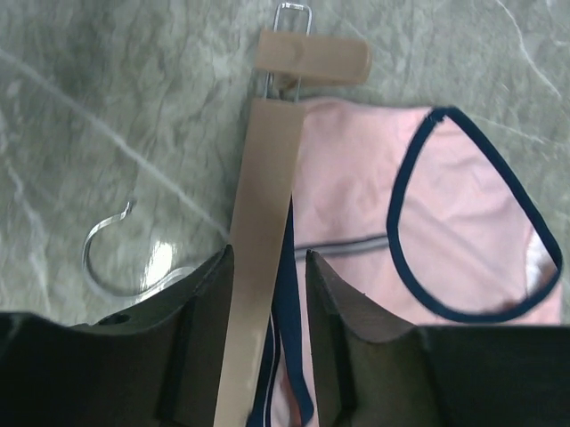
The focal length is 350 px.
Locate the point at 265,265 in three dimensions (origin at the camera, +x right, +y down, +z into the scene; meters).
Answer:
(-0.009, 0.026, 0.180)

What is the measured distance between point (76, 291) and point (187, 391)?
139 mm

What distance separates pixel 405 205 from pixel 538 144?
10.7 centimetres

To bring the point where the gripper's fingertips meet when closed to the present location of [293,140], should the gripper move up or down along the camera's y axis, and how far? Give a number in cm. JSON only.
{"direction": "up", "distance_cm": 5.6}

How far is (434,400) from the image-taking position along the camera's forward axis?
0.100 feet

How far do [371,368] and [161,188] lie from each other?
0.17 metres

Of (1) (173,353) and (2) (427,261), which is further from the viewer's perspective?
(2) (427,261)

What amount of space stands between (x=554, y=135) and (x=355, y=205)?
15.2 cm

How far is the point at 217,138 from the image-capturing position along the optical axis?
196 millimetres

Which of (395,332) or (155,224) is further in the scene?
(155,224)

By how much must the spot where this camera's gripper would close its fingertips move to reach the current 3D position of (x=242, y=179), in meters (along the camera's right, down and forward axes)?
(-0.015, -0.037, 0.032)

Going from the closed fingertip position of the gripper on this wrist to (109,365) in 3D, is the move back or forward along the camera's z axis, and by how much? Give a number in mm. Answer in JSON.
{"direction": "back", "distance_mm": 100}

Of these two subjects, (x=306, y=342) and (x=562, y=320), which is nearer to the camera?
(x=306, y=342)

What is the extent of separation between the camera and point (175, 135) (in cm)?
19.2

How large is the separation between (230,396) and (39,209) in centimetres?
14.2

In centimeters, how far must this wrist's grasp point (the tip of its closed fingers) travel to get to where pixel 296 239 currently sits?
5.7

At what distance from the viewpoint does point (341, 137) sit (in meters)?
0.21

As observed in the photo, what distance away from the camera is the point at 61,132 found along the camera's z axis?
18.2cm

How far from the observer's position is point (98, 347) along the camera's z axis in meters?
0.04

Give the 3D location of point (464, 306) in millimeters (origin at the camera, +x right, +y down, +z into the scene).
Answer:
(116, 58, 223)

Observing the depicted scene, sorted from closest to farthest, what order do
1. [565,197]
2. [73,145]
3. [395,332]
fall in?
[395,332] → [73,145] → [565,197]

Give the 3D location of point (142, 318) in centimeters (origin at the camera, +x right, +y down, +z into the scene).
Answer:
(-3.1, 2.2, 7.5)

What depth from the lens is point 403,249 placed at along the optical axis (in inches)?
8.44

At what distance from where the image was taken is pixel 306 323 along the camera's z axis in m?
0.20

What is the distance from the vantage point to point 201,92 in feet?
0.64

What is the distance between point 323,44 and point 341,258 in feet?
0.39

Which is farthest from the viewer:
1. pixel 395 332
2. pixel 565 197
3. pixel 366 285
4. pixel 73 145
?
pixel 565 197
